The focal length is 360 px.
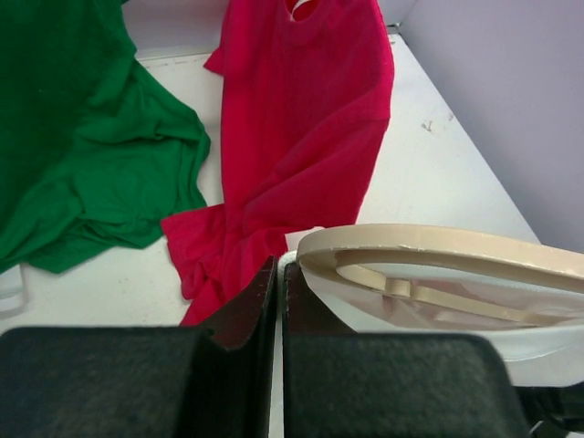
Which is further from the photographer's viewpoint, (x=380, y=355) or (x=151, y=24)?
(x=151, y=24)

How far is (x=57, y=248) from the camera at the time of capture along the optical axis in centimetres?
43.0

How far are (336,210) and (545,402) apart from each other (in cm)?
39.4

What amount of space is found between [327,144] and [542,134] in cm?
59.9

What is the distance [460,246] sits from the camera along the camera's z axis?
112 mm

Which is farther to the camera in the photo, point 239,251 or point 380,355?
point 239,251

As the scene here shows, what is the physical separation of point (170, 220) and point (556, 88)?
28.24 inches

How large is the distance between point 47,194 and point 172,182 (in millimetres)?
148

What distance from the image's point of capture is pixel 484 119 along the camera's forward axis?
0.784m

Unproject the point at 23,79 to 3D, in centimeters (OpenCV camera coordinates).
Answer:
(-27.6, -14.3, 35.3)

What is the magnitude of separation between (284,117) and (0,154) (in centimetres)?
31.5

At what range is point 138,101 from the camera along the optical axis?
1.662 ft

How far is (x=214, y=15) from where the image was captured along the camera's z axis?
617mm

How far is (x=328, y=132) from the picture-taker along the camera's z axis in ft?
1.018

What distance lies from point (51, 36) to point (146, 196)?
7.78 inches

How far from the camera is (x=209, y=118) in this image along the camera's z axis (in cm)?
59.0

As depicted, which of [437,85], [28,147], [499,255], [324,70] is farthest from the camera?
[437,85]

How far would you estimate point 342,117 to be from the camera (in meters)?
0.290

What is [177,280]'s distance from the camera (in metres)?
0.471

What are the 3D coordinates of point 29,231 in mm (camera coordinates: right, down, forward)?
(-303, 11, 398)

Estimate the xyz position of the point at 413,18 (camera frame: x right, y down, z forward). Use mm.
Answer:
(284, -497, 862)

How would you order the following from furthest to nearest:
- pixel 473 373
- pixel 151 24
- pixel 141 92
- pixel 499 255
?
pixel 151 24 > pixel 141 92 > pixel 499 255 > pixel 473 373
